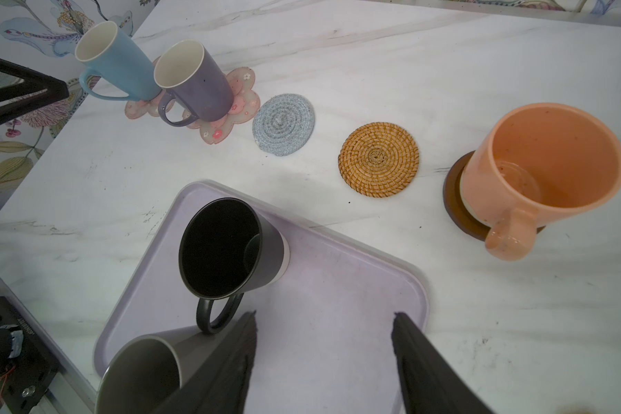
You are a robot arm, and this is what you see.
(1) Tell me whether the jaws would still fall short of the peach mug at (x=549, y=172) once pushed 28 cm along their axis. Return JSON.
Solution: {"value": false}
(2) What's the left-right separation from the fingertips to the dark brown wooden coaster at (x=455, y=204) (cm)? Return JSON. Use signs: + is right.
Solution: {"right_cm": 15}
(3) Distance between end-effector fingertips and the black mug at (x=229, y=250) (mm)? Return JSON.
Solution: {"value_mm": 223}
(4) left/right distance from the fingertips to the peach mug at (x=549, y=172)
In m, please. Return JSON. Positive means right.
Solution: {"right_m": 0.23}
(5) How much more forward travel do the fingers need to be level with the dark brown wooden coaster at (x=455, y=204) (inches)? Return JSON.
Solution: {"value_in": 7}
